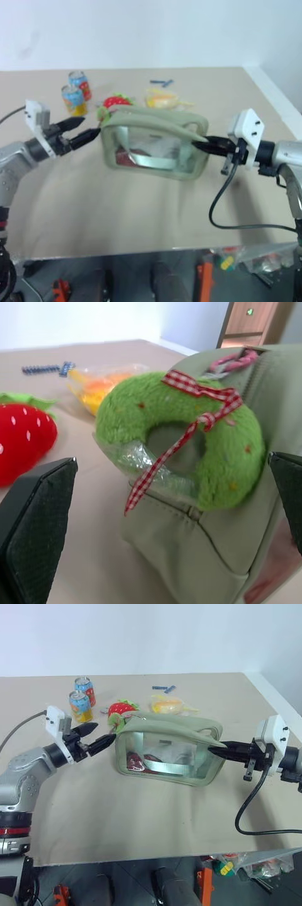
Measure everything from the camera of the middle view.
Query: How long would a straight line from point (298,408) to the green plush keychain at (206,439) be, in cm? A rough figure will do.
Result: 4 centimeters
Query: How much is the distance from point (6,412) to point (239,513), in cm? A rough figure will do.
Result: 21 centimeters
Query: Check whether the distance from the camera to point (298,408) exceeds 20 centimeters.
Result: no
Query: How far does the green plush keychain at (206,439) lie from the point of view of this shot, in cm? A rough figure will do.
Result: 11 centimeters
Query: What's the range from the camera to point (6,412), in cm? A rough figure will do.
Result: 24 centimeters
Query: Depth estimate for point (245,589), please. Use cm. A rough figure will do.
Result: 13 centimeters
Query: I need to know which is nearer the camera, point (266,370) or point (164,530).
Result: point (266,370)
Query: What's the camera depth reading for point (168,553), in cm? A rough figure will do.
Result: 16 centimeters
